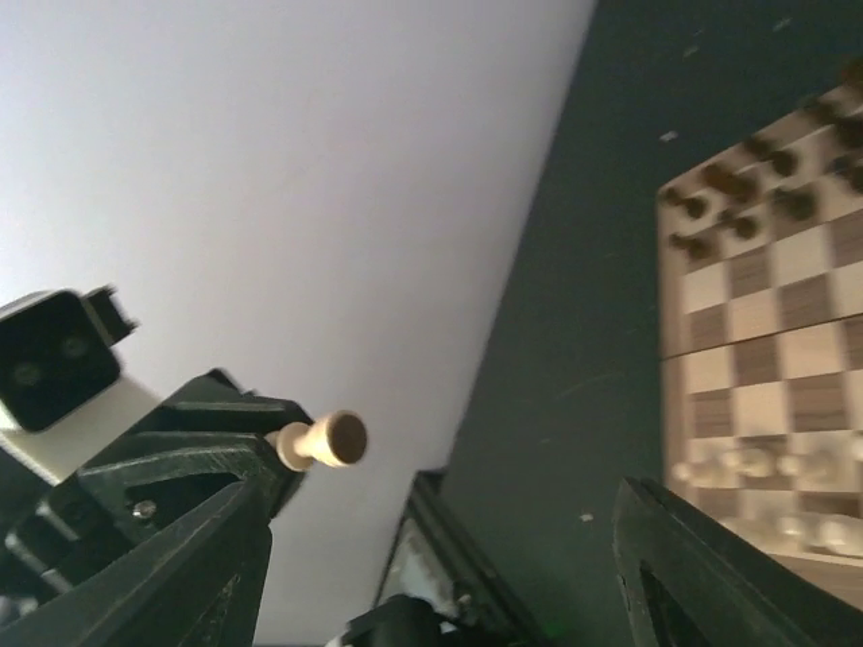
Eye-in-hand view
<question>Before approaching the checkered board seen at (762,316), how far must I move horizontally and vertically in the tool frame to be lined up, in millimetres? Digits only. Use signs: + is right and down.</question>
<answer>[195, 60]</answer>
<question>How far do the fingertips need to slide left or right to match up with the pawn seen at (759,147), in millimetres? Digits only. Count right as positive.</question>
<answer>190</answer>
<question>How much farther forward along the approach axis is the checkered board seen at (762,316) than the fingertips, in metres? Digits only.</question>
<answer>0.216</answer>
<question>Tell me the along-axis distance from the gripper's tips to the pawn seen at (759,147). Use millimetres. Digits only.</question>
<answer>255</answer>
